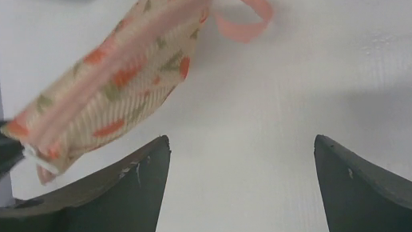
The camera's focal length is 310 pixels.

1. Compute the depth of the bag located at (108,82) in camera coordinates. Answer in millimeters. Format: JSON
{"result_mm": 188}
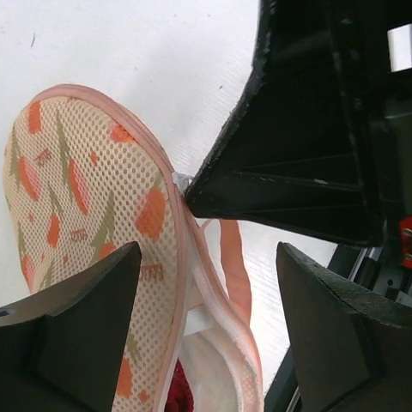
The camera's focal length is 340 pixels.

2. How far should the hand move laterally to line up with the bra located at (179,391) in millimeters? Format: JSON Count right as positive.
{"right_mm": -19}
